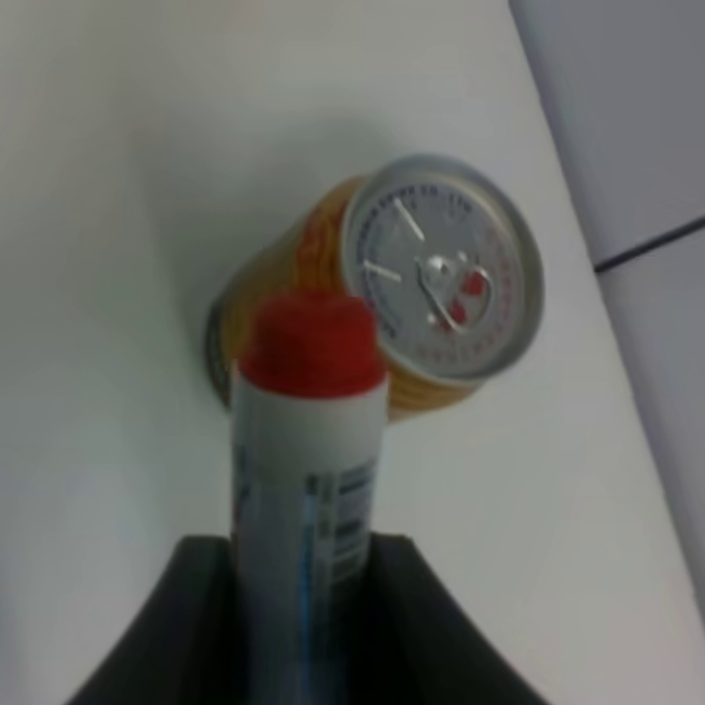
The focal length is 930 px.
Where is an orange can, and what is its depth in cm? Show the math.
Location: (421, 238)
Opposite edges: (307, 216), (441, 405)
Size in the image = √((441 − 307)² + (405 − 216)²) = 232 px
True size ≈ 5.8 cm
Distance from the camera = focal length × true size ÷ size in the image = 930 × 5.8 ÷ 232 = 23.2 cm
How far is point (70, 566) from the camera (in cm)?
25.4
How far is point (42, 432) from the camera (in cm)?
26.1
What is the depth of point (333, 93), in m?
0.334
